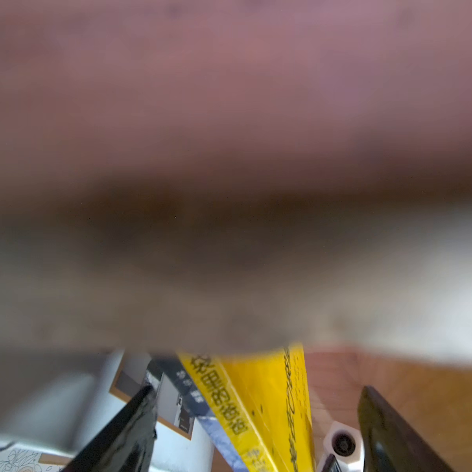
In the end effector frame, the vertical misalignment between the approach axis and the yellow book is 4 centimeters down.
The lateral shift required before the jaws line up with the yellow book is 1 centimeter right.
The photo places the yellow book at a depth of 12 centimeters.
